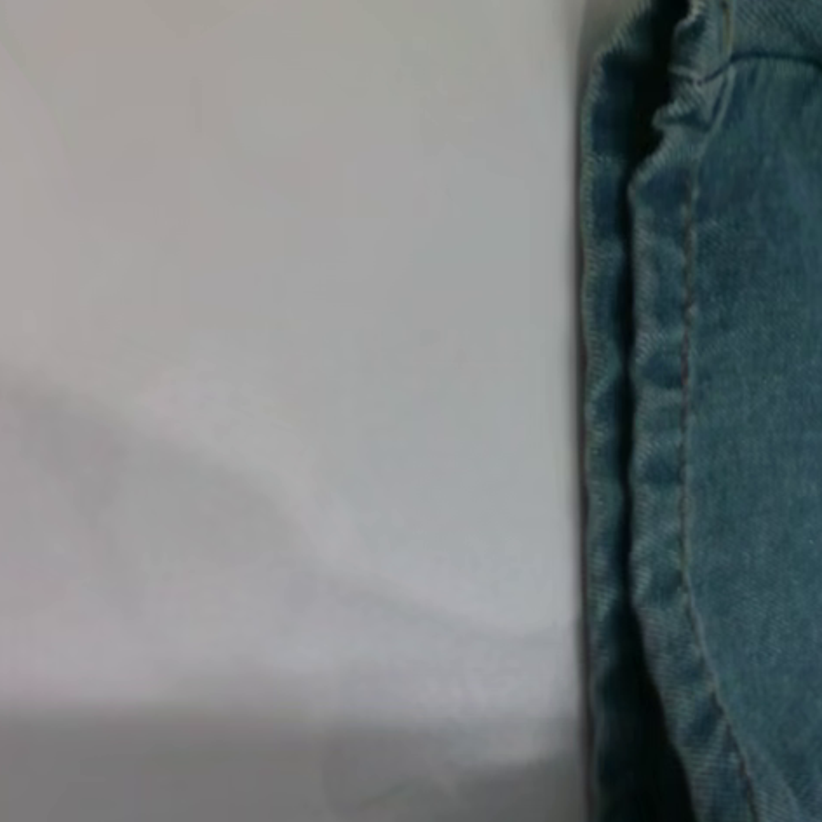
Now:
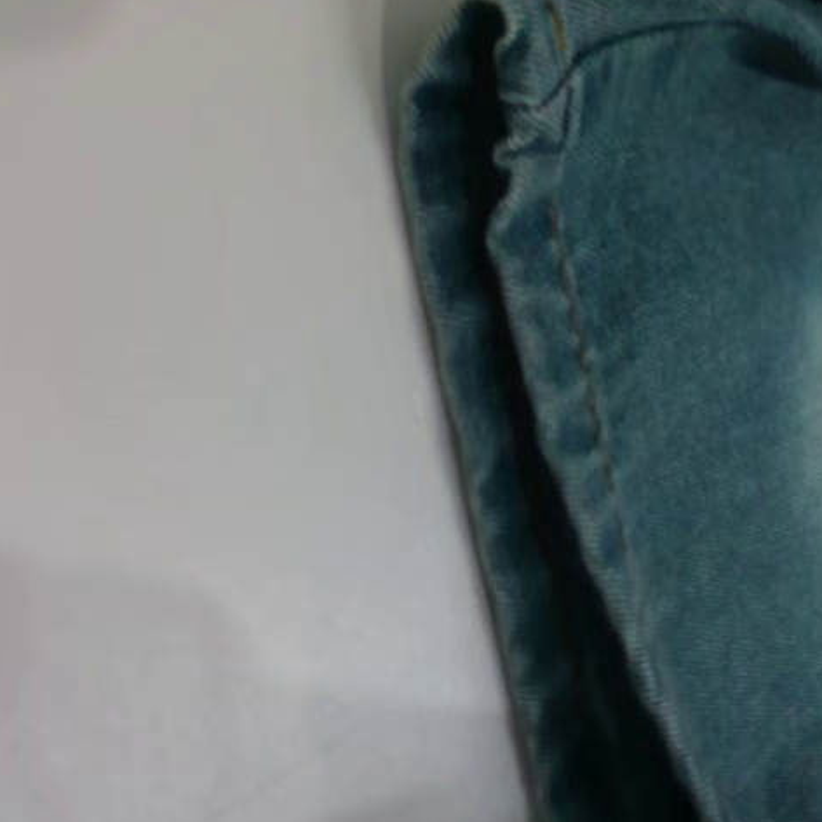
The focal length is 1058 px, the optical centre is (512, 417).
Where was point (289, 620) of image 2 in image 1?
[430, 587]
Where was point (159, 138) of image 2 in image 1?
[394, 183]
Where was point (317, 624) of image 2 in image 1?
[449, 594]
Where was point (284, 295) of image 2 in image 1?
[464, 320]
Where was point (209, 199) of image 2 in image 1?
[422, 236]
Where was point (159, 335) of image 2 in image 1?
[371, 339]
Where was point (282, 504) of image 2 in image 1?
[438, 490]
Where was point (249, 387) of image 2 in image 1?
[428, 391]
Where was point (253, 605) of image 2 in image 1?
[405, 568]
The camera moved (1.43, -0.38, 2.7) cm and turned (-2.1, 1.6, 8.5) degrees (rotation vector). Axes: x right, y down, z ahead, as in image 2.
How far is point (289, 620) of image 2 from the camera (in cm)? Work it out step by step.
Match in image 1: (430, 587)
Lens distortion: small
Corrected for the turn = (430, 587) rotated by (2.1, -1.6, -8.5) degrees = (424, 560)
Parallax in x = 424 − 289 = 135 px
Pixels from centre = 424 − 512 = -88 px
Depth = (focal length × move right − pixels from centre × move ahead) ÷ parallax = (1058 × 1.43 − (-88) × 2.7) ÷ 135 = (1512.94 − (-237.6)) ÷ 135 = 1750.54 ÷ 135 = 13.0 cm
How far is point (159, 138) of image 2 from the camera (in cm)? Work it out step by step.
Match in image 1: (394, 183)
Lens distortion: small
Corrected for the turn = (394, 183) rotated by (2.1, -1.6, -8.5) degrees = (326, 164)
Parallax in x = 326 − 159 = 167 px
Pixels from centre = 326 − 512 = -186 px
Depth = (focal length × move right − pixels from centre × move ahead) ÷ parallax = (1058 × 1.43 − (-186) × 2.7) ÷ 167 = (1512.94 − (-502.2)) ÷ 167 = 2015.14 ÷ 167 = 12.1 cm
